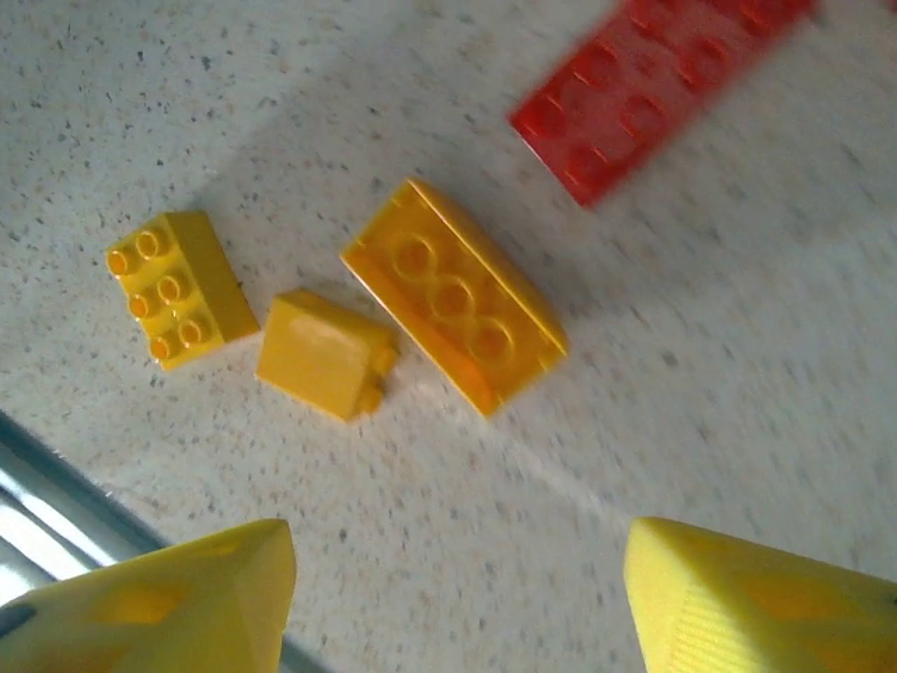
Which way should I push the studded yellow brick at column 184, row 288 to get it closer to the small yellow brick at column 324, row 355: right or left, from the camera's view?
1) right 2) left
1)
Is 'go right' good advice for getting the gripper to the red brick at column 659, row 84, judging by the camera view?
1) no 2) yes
2)
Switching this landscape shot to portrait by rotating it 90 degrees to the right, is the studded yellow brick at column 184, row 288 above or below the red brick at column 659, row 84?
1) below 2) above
2)
